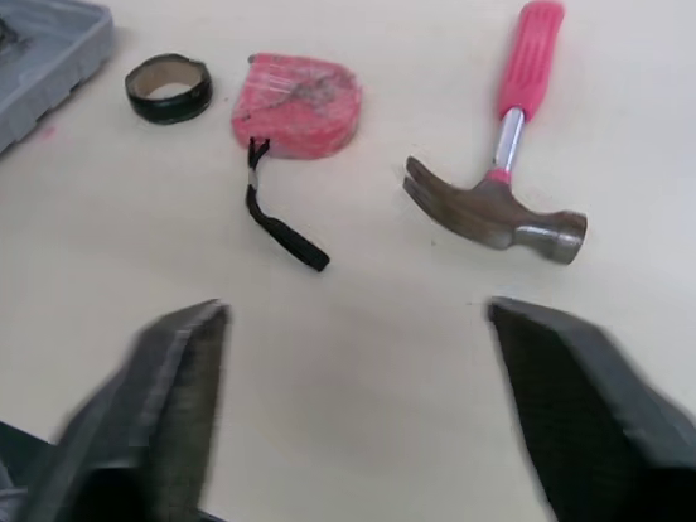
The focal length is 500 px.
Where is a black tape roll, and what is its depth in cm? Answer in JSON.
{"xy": [163, 69], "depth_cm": 25.8}
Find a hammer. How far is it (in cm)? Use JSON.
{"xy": [484, 214], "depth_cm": 19.2}
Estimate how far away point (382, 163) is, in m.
0.23
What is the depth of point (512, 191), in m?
0.21
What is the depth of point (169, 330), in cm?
7.6
